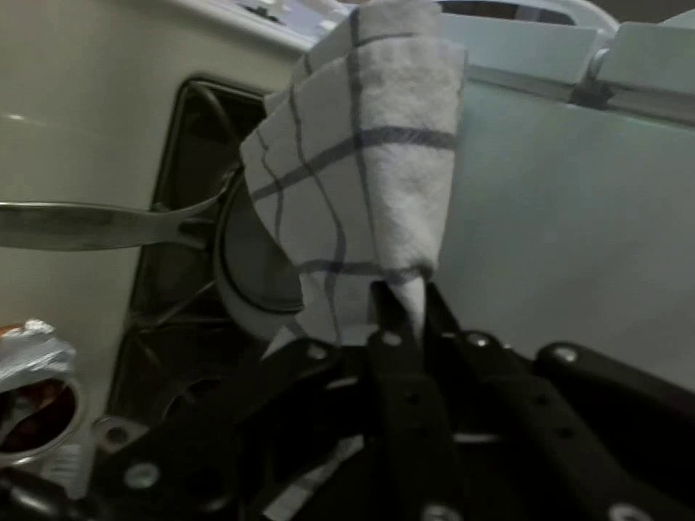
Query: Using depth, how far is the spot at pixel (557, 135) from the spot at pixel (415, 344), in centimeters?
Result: 46.3cm
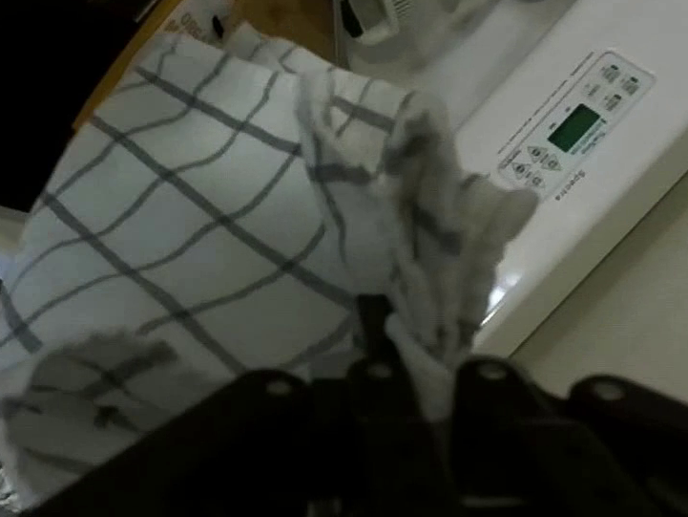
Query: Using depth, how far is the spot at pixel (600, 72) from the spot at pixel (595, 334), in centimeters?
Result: 24.9cm
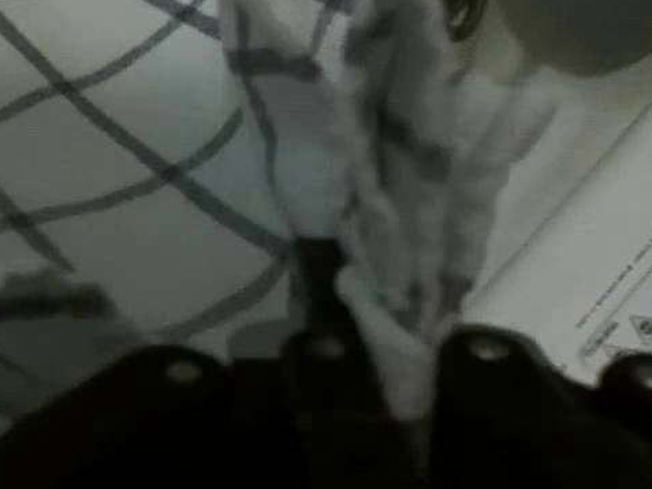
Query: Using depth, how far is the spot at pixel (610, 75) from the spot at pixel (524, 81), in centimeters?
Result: 5.2cm
